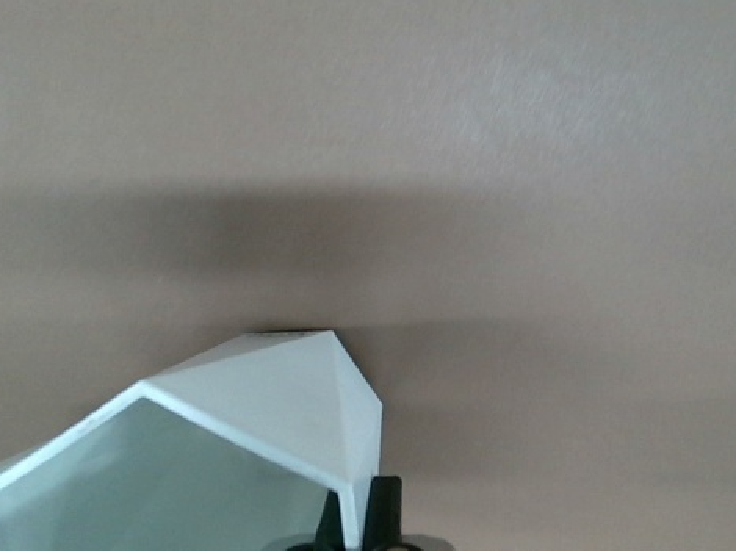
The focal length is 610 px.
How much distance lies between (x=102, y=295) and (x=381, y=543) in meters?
0.143

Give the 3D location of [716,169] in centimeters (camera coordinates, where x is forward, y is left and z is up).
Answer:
(19.1, -11.4, 3.5)

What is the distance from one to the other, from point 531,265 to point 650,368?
57 mm

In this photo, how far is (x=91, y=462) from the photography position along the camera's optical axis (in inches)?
5.82

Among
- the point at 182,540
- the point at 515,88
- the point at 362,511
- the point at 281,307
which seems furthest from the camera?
the point at 281,307

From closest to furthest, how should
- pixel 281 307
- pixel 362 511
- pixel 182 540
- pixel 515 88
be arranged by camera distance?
pixel 362 511 < pixel 182 540 < pixel 515 88 < pixel 281 307

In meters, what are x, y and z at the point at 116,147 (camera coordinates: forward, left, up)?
(0.207, 0.083, 0.042)

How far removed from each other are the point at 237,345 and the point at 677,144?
154mm

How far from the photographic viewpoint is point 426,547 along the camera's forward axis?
0.663 feet

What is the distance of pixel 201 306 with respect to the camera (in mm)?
215

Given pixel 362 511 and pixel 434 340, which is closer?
pixel 362 511

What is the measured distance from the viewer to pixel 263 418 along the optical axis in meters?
0.132

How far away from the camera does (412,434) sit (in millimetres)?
218

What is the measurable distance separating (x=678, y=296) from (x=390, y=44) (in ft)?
0.418

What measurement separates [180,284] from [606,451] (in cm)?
16.3

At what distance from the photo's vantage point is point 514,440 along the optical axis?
0.215 m

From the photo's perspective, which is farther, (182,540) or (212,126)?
(212,126)

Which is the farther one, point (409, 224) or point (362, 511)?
point (409, 224)

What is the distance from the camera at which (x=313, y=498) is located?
0.192 metres

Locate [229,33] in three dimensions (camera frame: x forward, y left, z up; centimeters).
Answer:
(19.6, 4.4, 7.7)

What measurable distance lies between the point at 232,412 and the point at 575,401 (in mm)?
131

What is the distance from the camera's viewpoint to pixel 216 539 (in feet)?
0.552

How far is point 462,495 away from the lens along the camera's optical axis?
8.71 inches
